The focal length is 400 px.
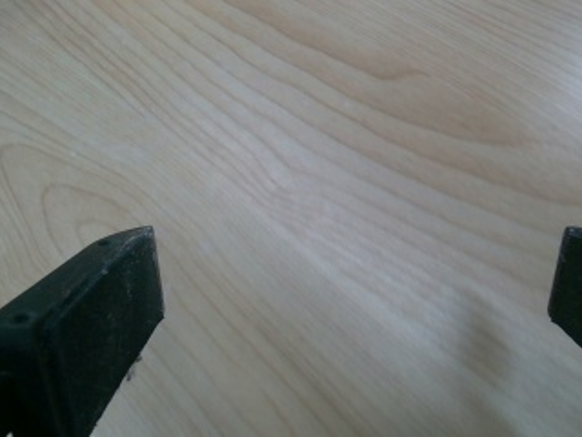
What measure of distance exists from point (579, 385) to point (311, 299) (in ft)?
0.26

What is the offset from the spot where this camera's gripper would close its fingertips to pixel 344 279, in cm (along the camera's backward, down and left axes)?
(-1.3, 1.3, 0.1)

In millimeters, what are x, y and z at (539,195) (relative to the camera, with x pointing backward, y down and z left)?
(-127, -8, -84)

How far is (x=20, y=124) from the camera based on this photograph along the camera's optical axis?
6.61 inches

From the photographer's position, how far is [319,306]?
122 mm

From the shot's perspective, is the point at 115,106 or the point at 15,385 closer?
the point at 15,385

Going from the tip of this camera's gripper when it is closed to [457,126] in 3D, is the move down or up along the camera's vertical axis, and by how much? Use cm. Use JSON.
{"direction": "up", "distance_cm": 4.1}

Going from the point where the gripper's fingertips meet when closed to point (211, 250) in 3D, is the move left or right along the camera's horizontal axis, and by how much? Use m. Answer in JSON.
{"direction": "left", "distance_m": 0.044}

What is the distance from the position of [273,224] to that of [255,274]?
0.70 inches

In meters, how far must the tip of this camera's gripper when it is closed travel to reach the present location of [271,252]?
0.03

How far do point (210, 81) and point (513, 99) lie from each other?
121mm

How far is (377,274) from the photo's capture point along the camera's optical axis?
12.3cm

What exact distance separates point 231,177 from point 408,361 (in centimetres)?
8.5

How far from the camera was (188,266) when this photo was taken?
0.436 ft

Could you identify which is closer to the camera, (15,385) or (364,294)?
(15,385)

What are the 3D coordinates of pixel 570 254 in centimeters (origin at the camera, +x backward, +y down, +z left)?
(-8.0, 0.8, -6.0)

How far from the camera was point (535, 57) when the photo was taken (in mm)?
151

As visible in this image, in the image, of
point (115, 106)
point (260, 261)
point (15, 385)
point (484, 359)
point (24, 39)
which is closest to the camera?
point (15, 385)

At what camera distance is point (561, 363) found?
0.347 feet

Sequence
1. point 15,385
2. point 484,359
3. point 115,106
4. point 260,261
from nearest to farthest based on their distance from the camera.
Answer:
point 15,385, point 484,359, point 260,261, point 115,106

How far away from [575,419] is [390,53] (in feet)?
0.46

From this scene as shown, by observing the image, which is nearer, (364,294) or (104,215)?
(364,294)

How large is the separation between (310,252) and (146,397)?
2.53 inches

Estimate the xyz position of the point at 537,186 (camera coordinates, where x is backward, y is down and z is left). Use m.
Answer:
(-0.128, -0.011, -0.084)

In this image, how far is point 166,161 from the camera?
0.15 metres

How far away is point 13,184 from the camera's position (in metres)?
0.16

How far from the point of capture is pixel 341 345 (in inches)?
4.58
